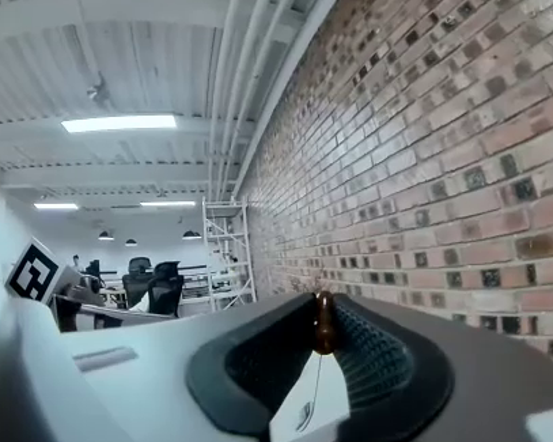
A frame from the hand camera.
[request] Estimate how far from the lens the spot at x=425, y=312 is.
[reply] 48.5 cm
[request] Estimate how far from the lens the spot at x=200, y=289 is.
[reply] 536.6 cm
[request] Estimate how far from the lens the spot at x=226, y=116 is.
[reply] 240.0 cm
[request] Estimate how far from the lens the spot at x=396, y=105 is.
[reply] 51.3 cm
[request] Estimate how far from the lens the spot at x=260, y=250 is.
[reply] 246.5 cm
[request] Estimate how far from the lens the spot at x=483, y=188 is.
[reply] 30.8 cm
